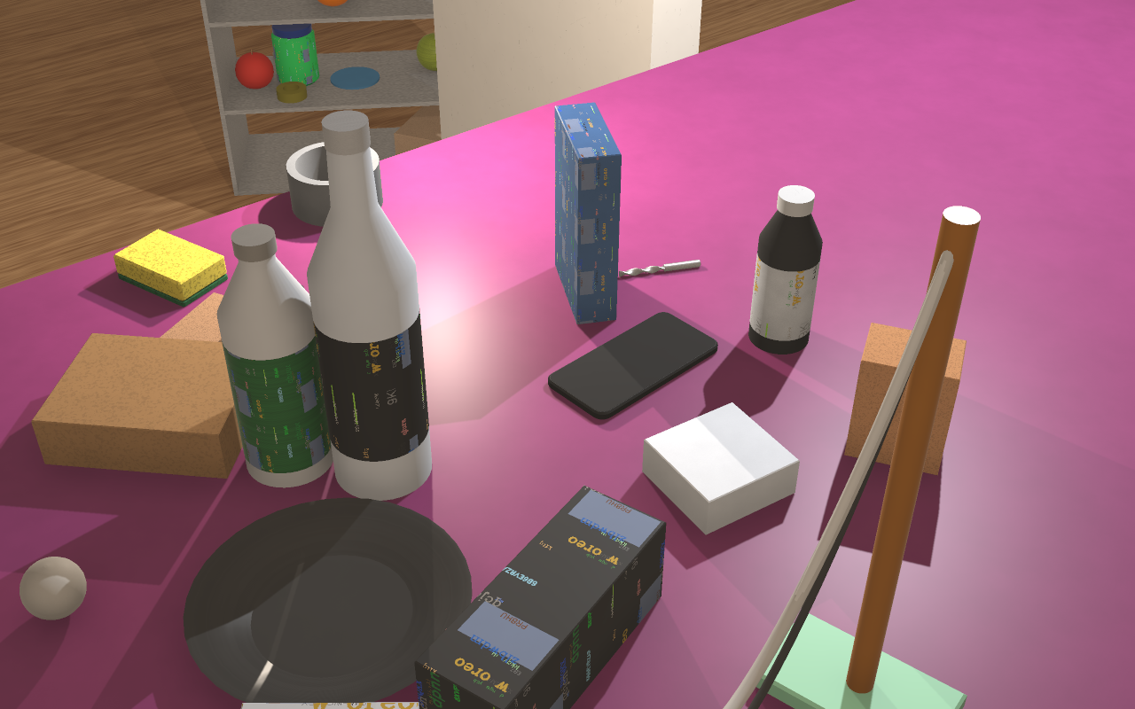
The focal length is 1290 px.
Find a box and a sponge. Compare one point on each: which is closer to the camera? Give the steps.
Box: pixel (143, 409), depth ≈ 99.9 cm
Sponge: pixel (170, 268), depth ≈ 119.0 cm
Compare the depths: 99.9 < 119.0
Closer to the camera: box
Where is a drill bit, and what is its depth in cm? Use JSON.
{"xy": [664, 268], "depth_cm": 123.3}
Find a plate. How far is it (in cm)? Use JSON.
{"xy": [324, 603], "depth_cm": 89.6}
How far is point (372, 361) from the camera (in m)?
0.903
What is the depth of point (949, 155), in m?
1.425
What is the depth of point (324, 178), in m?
1.359
